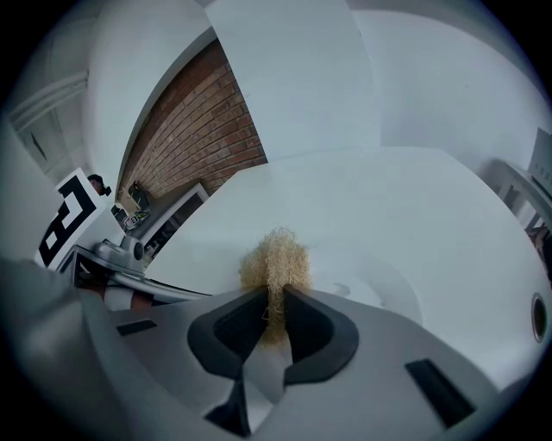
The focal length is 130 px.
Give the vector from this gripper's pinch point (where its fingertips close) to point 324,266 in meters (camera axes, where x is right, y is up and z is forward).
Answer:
(0.059, 0.003, 0.028)

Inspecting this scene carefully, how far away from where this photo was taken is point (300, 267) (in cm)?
11.1

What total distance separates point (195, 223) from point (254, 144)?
0.529 meters

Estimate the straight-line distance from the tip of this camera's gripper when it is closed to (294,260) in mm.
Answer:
30

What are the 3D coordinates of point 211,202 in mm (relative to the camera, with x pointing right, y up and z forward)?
(-198, 57, 369)

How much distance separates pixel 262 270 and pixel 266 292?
0.021 m

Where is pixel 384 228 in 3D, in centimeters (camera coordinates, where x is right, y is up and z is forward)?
(13.6, -0.9, 13.9)

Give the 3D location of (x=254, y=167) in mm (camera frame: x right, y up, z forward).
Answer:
(-88, 215, 493)

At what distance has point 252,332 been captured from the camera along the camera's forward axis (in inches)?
3.10

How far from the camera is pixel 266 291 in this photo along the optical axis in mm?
100

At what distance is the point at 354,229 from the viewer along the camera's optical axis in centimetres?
15.6

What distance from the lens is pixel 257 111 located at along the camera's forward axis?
1.179 ft

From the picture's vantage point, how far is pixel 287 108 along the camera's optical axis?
0.329 metres

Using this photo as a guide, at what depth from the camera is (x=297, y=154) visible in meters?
0.427

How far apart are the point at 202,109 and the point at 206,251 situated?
0.802 m

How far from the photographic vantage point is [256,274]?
0.119 m

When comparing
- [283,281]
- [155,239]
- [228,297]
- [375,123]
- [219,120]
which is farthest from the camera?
[155,239]

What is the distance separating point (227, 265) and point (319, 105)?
1.530 feet

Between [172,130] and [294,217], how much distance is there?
1.078m

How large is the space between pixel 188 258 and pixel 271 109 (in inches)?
18.67

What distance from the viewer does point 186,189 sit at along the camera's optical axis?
827 millimetres

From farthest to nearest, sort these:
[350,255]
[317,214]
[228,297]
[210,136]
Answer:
[210,136]
[317,214]
[350,255]
[228,297]

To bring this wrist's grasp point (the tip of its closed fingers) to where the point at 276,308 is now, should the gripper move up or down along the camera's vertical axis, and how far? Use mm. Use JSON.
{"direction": "down", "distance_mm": 21}

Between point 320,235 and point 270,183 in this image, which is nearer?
point 320,235

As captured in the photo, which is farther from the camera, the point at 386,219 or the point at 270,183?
the point at 270,183

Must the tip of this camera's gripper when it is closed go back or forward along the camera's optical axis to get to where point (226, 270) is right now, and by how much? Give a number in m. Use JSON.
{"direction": "forward", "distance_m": 0.067}

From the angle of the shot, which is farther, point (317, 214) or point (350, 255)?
point (317, 214)
